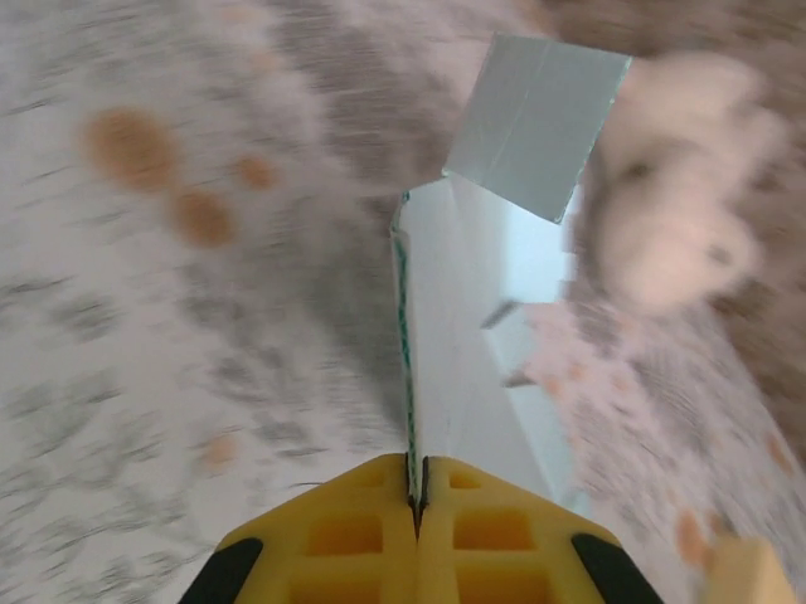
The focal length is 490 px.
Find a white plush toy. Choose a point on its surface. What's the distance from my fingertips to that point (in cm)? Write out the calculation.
Where the fingertips would meet: pixel (416, 482), depth: about 9.4 cm
White plush toy: pixel (686, 139), depth: about 38.2 cm
Ahead = object depth - fingertip depth = 38.2 - 9.4 = 28.8 cm
Right of the fingertips: about 21.8 cm
Down from the fingertips: about -16.3 cm
Total distance = sqrt(ahead^2 + right^2 + down^2) = sqrt(28.8^2 + 21.8^2 + (-16.3)^2) = 39.6 cm
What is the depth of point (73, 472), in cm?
17.7
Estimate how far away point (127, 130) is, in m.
0.217
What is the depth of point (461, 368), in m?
0.295
